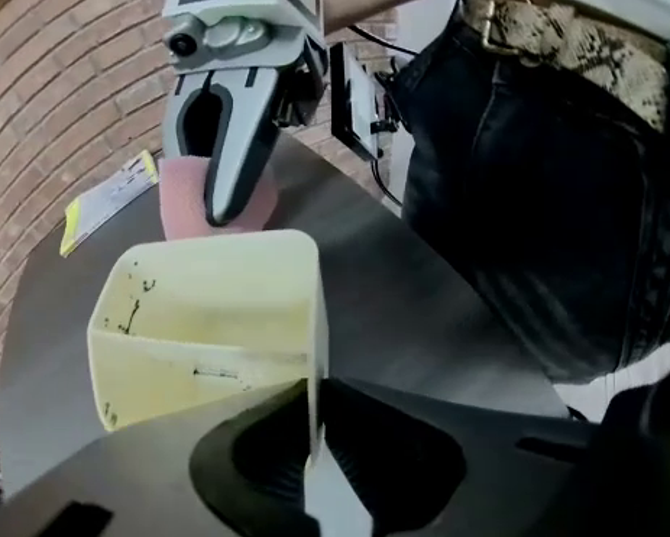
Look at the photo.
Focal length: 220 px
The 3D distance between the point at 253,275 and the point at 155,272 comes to 71 millimeters.
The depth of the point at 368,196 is 268 millimeters.
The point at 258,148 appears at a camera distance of 117 millimeters.
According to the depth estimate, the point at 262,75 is 98 millimeters from the camera.
